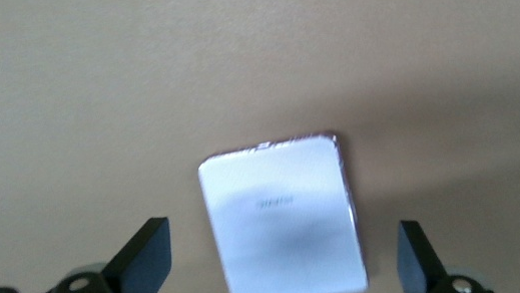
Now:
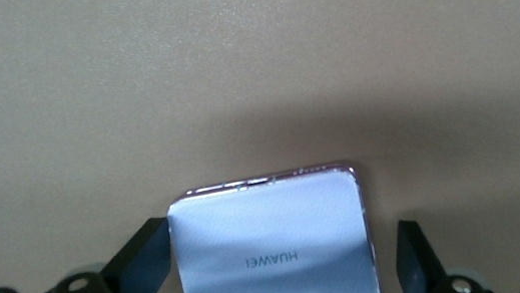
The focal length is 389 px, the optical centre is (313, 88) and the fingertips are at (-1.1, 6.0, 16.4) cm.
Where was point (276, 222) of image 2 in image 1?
[276, 175]
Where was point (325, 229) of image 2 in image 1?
[312, 180]
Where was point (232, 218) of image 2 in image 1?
[245, 172]
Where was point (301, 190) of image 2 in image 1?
[294, 151]
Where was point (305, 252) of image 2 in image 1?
[298, 197]
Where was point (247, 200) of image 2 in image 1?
[255, 159]
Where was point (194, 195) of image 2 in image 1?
[217, 157]
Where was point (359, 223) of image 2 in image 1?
[337, 175]
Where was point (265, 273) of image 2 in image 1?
[271, 214]
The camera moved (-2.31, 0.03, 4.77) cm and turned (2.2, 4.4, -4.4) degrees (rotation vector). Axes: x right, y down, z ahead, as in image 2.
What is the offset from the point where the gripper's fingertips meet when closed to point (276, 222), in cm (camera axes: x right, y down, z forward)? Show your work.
Same point in image 1: (276, 175)
Lens distortion: small
Without the rotation = (276, 175) rotated by (-2.2, -4.4, 4.4) degrees = (238, 188)
Parallax in x = 238 − 276 = -38 px
Pixels from centre = 238 − 313 = -75 px
Depth = (focal length × move right − pixels from centre × move ahead) ÷ parallax = (389 × (-2.31) − (-75) × 4.77) ÷ (-38) = (-898.59 − (-357.75)) ÷ (-38) = -540.84 ÷ (-38) = 14.2 cm
Right of the camera = (x − centre x) × depth ÷ focal length = (276 − 313) × 14.2 ÷ 389 = -1.4 cm
Down from the camera = (y − centre y) × depth ÷ focal length = (222 − 88) × 14.2 ÷ 389 = 4.9 cm
From the fingertips = (right, down, depth) − fingertips = (-1.4, 4.9, 14.2) − (-1.1, 6.0, 16.4) = (-0.3, -1.1, -2.2) cm
Is that point where the fingertips would close? maybe
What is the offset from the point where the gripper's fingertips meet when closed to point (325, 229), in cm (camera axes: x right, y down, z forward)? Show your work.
Same point in image 1: (312, 180)
Lens distortion: small
Without the rotation = (312, 180) rotated by (-2.2, -4.4, 4.4) degrees = (274, 195)
Parallax in x = 274 − 325 = -51 px
Pixels from centre = 274 − 313 = -39 px
Depth = (focal length × move right − pixels from centre × move ahead) ÷ parallax = (389 × (-2.31) − (-39) × 4.77) ÷ (-51) = (-898.59 − (-186.03)) ÷ (-51) = -712.56 ÷ (-51) = 14.0 cm
Right of the camera = (x − centre x) × depth ÷ focal length = (325 − 313) × 14.0 ÷ 389 = 0.4 cm
Down from the camera = (y − centre y) × depth ÷ focal length = (229 − 88) × 14.0 ÷ 389 = 5.1 cm
From the fingertips = (right, down, depth) − fingertips = (0.4, 5.1, 14.0) − (-1.1, 6.0, 16.4) = (1.5, -0.9, -2.4) cm
Is that point where the fingertips would close? maybe
